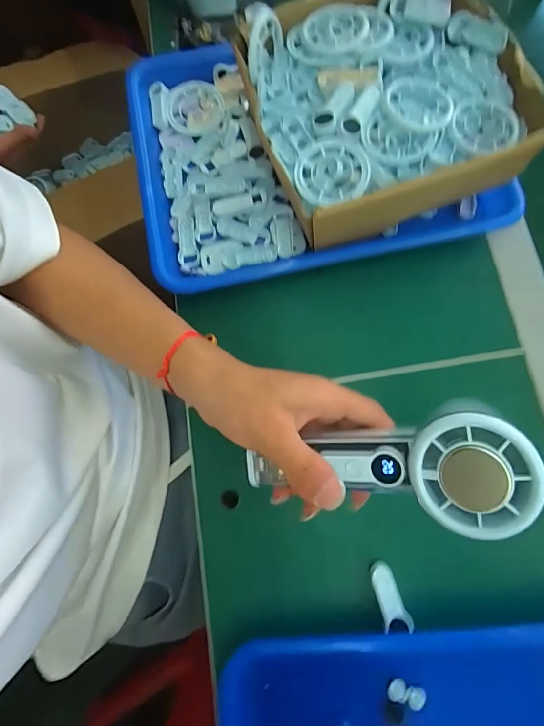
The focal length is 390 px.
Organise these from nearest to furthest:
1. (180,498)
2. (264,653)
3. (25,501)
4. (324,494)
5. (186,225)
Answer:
(324,494)
(25,501)
(264,653)
(186,225)
(180,498)

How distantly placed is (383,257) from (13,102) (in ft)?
1.936

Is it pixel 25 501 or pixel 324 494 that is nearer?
pixel 324 494

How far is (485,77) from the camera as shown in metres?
0.285

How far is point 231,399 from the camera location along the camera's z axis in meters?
0.228

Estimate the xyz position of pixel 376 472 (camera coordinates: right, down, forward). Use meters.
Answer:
(0.057, 0.057, 0.214)

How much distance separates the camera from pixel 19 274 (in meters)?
0.267

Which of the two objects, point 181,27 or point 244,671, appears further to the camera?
point 181,27

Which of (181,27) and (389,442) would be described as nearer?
(389,442)

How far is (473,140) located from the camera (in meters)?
0.285

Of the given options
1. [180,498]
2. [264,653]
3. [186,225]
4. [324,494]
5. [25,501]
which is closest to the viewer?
[324,494]

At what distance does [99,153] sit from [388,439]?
2.842ft

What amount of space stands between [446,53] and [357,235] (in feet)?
0.559

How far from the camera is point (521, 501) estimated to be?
0.587 ft

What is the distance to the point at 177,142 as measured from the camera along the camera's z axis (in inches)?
14.57

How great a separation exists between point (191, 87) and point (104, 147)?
20.70 inches

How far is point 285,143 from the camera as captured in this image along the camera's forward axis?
29.9 cm

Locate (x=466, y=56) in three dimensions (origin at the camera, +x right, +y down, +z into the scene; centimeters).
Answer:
(16.5, -25.9, 29.3)

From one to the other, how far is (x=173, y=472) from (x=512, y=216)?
15.44 inches

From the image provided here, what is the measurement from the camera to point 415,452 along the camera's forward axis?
199 millimetres

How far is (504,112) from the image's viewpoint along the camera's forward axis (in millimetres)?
288

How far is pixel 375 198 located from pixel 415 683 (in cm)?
34.7

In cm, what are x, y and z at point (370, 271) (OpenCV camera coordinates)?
(9.8, -9.3, 36.9)
